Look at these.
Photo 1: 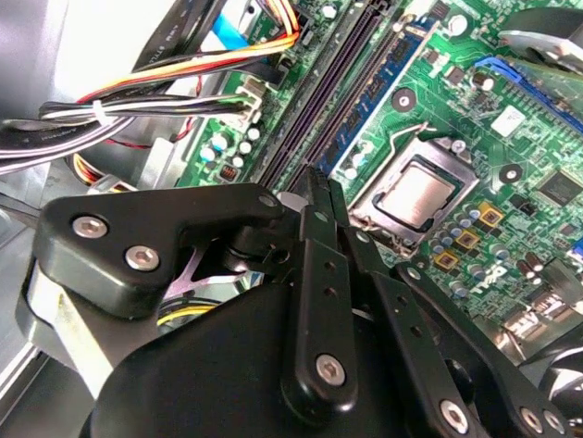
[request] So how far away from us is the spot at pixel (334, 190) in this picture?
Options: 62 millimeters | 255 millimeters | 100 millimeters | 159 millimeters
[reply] 159 millimeters
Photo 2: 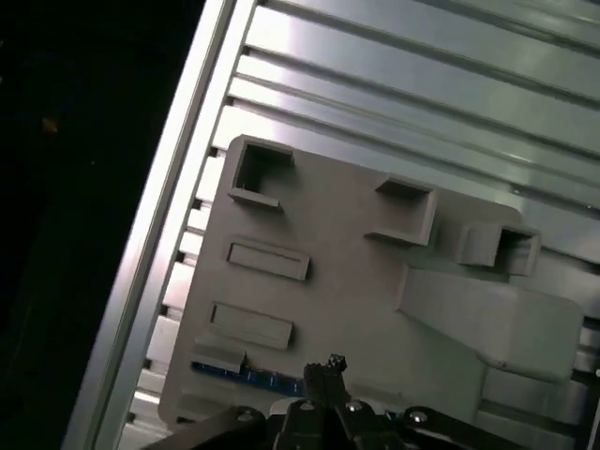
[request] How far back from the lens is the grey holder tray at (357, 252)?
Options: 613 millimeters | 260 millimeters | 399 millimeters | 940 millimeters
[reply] 260 millimeters
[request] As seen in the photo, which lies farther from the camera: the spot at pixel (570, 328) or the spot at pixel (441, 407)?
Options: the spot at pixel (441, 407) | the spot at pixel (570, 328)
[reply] the spot at pixel (441, 407)
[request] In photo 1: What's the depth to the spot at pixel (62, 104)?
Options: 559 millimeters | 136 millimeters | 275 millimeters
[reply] 136 millimeters
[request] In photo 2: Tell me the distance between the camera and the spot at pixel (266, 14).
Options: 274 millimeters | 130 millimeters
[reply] 274 millimeters
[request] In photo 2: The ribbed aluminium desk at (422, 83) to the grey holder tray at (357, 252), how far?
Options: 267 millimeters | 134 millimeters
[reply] 134 millimeters
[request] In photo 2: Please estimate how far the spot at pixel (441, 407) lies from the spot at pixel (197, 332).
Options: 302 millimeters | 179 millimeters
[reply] 179 millimeters
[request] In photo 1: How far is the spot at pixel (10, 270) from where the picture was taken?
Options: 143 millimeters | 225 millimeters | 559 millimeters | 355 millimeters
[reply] 143 millimeters
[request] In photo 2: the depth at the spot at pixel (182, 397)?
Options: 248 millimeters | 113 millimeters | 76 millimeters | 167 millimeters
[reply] 248 millimeters
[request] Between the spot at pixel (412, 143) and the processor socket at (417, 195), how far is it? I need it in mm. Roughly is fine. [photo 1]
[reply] 31 millimeters
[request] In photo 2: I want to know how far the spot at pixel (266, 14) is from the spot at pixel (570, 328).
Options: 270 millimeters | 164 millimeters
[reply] 270 millimeters
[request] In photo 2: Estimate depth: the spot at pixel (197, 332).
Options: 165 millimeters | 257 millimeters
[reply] 257 millimeters
